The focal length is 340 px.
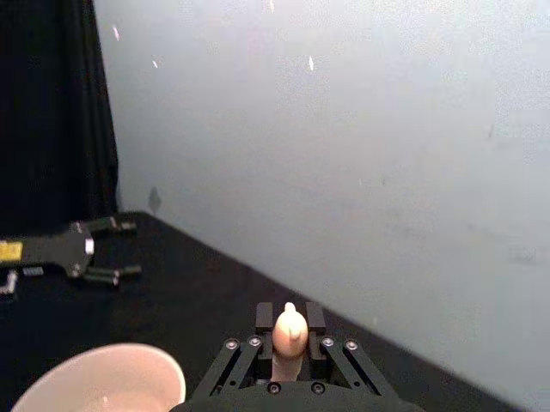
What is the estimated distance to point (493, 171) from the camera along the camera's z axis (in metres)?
0.343

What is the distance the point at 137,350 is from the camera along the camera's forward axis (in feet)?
1.071

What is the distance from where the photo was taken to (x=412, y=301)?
43.5 cm

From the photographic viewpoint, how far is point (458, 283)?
1.280ft

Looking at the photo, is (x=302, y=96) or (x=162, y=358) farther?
(x=302, y=96)

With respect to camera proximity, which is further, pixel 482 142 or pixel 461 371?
pixel 461 371

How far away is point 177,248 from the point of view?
706 mm

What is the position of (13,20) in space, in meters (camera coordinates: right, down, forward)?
(-0.609, -0.437, 0.788)

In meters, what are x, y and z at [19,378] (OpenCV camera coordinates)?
(-0.286, 0.195, 0.378)

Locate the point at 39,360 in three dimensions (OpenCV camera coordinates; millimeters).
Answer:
(-282, 186, 403)

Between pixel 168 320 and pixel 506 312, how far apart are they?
0.423m

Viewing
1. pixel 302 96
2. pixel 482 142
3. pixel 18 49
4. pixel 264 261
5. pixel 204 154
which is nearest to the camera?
pixel 482 142

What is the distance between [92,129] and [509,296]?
98.4 centimetres

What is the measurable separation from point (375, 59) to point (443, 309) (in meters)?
0.314

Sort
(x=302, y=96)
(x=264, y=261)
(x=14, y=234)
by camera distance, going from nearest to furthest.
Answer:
(x=302, y=96)
(x=264, y=261)
(x=14, y=234)

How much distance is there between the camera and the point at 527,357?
35.8cm

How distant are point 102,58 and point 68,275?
0.758 m

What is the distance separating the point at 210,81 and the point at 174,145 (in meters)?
0.189

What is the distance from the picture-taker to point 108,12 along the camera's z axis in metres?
0.828

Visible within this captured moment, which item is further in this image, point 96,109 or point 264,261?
point 96,109

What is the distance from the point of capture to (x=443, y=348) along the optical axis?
1.374 ft

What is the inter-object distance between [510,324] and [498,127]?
210 millimetres

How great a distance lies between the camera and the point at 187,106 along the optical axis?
26.91 inches
